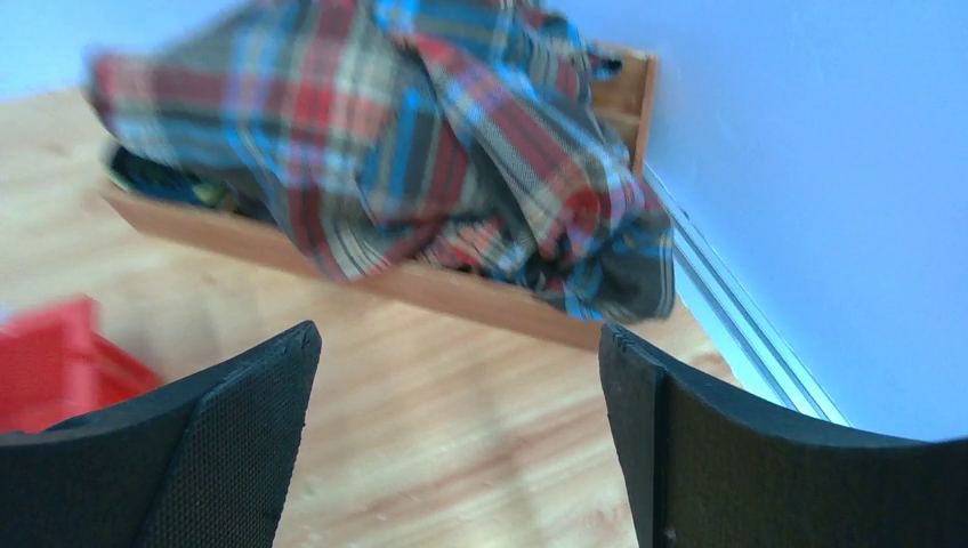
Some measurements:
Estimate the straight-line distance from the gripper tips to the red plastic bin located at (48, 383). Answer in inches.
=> roughly 11 inches
